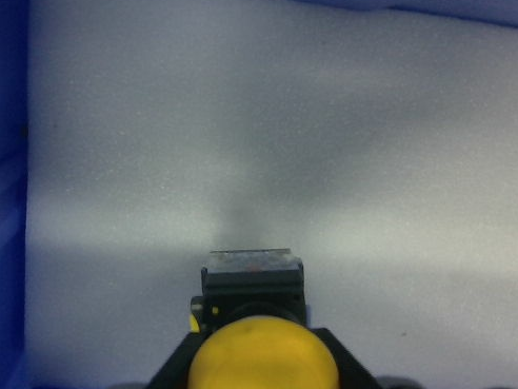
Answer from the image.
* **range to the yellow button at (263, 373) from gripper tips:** 0.046 metres
